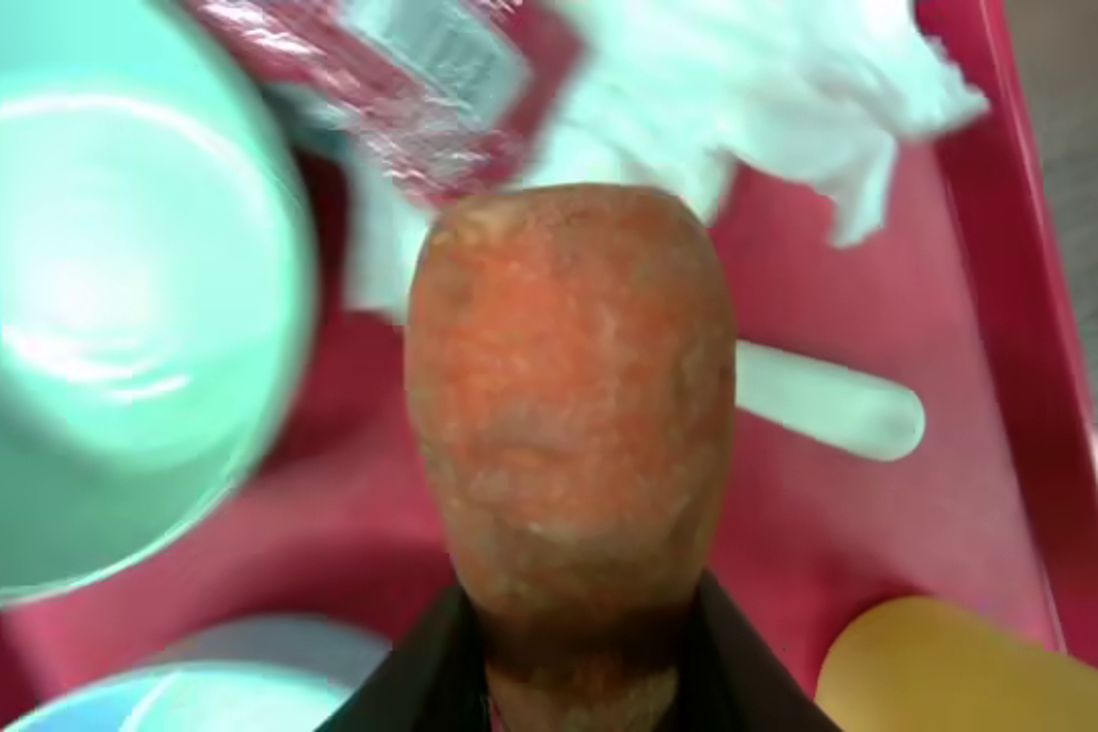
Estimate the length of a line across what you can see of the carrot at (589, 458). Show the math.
Physical size ≈ 3.3 cm
Opposite edges: (423, 458), (728, 458)
Size in pixels = 728 - 423 = 305 px
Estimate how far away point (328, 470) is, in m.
0.168
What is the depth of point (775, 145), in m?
0.131
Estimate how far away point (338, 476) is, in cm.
16.9
